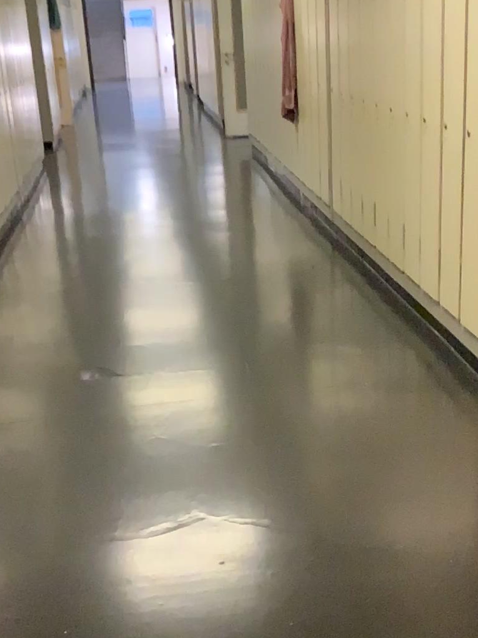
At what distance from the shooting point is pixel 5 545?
299cm

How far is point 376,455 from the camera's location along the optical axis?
3.43 meters

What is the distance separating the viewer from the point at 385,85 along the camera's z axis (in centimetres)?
507

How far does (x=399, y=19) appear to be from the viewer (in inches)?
188

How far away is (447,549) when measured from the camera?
9.15 ft

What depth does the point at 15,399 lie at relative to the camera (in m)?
4.18

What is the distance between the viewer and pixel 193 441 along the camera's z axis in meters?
3.65

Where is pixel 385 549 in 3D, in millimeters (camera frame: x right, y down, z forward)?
(424, 664, 2819)

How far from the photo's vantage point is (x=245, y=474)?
3359 mm

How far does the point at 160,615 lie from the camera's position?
256 cm
